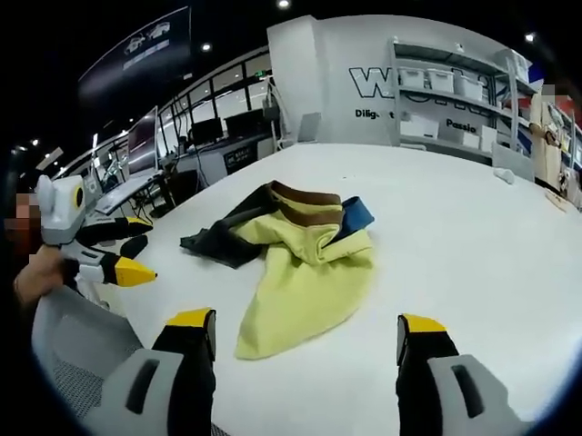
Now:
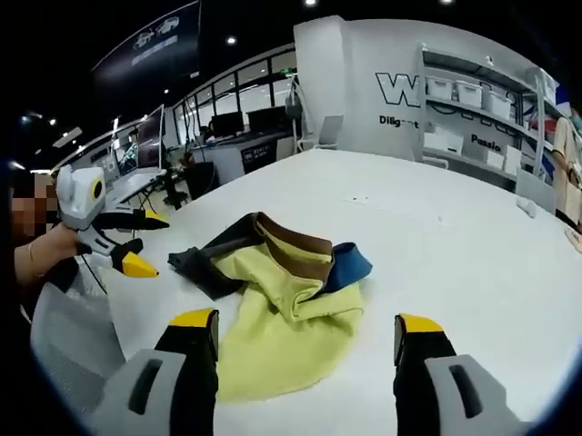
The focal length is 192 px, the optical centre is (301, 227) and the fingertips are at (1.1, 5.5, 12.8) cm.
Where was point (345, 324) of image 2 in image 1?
[363, 261]
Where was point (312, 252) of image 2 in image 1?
[325, 205]
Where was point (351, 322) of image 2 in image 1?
[368, 257]
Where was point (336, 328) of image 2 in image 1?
[355, 267]
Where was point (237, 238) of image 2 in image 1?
[254, 207]
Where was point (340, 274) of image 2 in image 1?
[351, 222]
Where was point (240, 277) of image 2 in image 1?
[262, 240]
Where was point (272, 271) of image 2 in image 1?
[291, 228]
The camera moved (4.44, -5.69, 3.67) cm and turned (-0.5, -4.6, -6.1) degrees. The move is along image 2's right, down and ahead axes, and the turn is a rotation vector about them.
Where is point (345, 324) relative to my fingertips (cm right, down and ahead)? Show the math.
Match in image 1: (363, 261)
Lens distortion: too large to triangulate
Estimated depth ≈ 18.9 cm
Right of the camera ≈ 4.9 cm
Down from the camera ≈ 10.7 cm
From the fingertips = (right, down, depth) - fingertips = (4.9, 10.7, 18.9) - (1.1, 5.5, 12.8) = (3.8, 5.2, 6.1) cm
Would closing now pinch that exact spot? no
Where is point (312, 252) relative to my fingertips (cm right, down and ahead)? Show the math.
Match in image 1: (325, 205)
Lens distortion: small
With the camera's turn undone = (325, 205) rotated by (0.5, 4.6, 6.1) degrees = (343, 207)
Disparity in y = 207 - 252 = -45 px
Pixels from centre = 207 - 227 = -20 px
Depth = (focal length * move down - pixels from centre * move ahead) / disparity = (192 * (-5.69) - (-20) * 3.67) / (-45) = (-1092.48 - (-73.4)) / (-45) = -1019.08 / (-45) = 22.6 cm
Right of the camera = (x - centre x) * depth / focal length = (312 - 301) * 22.6 / 192 = 1.3 cm
Down from the camera = (y - centre y) * depth / focal length = (252 - 227) * 22.6 / 192 = 2.9 cm
From the fingertips = (right, down, depth) - fingertips = (1.3, 2.9, 22.6) - (1.1, 5.5, 12.8) = (0.2, -2.6, 9.8) cm
Would closing now pinch that exact spot? no
